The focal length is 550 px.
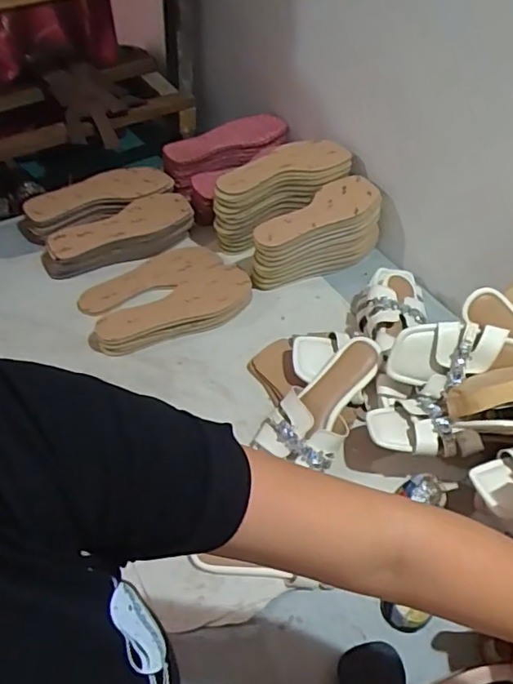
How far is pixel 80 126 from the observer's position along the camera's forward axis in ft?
3.274

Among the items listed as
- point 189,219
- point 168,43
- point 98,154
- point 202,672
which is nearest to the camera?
point 202,672

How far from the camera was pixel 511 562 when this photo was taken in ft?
1.029

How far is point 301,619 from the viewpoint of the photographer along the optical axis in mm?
567

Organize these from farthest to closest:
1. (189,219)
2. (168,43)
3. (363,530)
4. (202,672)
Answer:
(168,43) > (189,219) > (202,672) > (363,530)

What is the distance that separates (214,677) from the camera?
0.530 metres

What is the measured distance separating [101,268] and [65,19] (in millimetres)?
600

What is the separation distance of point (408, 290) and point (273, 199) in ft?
0.826

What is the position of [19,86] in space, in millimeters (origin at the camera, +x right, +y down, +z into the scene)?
(-453, -489, 1043)

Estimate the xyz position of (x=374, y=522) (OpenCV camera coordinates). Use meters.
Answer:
(0.067, 0.103, 0.311)

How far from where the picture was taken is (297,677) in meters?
0.539

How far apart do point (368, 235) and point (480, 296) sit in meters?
0.267

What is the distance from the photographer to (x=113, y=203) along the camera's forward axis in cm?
88.8

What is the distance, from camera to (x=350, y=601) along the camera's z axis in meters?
0.583

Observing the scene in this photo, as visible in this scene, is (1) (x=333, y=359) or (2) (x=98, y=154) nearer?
(1) (x=333, y=359)

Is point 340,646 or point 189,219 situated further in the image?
point 189,219

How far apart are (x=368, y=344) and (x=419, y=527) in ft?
1.385

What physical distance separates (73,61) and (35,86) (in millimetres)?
95

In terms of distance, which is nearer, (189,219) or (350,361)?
(350,361)

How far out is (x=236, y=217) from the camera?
2.750 feet

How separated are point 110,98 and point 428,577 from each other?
974 millimetres

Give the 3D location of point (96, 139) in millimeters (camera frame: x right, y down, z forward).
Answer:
(-299, -378, 1021)

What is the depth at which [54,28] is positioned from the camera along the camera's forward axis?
1048 mm
